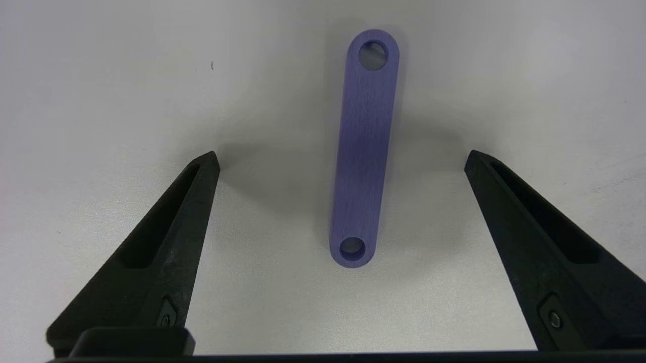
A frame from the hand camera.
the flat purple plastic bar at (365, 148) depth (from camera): 0.12 metres
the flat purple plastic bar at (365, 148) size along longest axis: 0.09 metres
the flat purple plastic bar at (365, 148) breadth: 0.02 metres
